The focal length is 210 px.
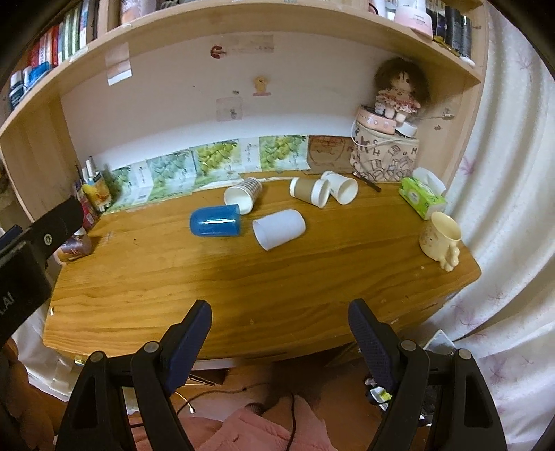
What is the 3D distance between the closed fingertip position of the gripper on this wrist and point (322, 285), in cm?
25.5

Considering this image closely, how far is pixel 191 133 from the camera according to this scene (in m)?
0.520

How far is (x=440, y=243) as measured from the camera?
0.366m

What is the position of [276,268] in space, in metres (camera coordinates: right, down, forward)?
(-0.007, 0.046, 0.394)

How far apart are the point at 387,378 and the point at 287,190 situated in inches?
21.17

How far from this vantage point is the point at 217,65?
391 millimetres

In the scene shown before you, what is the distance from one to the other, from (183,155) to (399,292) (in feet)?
2.191

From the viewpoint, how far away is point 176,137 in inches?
20.26

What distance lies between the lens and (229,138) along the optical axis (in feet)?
1.846

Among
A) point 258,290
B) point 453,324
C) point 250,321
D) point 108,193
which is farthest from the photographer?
point 453,324

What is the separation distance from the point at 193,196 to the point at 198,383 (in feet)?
2.515

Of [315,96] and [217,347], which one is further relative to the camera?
[315,96]

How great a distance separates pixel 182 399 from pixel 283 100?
4.150ft

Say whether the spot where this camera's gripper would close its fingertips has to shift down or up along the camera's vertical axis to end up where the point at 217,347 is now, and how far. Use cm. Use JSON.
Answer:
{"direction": "down", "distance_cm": 12.2}

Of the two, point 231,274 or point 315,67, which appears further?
point 315,67

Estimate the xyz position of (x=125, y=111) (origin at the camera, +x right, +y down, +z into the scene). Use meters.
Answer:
(-0.442, -0.377, 0.398)

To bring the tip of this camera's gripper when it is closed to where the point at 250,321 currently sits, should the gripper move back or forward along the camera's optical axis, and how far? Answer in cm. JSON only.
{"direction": "forward", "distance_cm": 19.3}

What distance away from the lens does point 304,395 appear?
2.654 feet

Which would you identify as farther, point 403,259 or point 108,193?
point 108,193

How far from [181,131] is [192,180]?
16.1 centimetres

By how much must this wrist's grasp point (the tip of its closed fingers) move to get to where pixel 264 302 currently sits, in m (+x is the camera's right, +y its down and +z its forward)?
(-0.027, 0.061, 0.217)

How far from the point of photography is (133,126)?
44.2cm

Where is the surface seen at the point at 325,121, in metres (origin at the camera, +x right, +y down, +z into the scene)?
(0.139, -0.379, 0.576)

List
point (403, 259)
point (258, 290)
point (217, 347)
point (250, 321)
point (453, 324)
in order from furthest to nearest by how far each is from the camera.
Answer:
point (453, 324) > point (403, 259) > point (258, 290) > point (250, 321) > point (217, 347)

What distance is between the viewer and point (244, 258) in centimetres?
40.8

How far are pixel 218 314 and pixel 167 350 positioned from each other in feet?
0.898

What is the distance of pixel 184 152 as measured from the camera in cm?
55.5
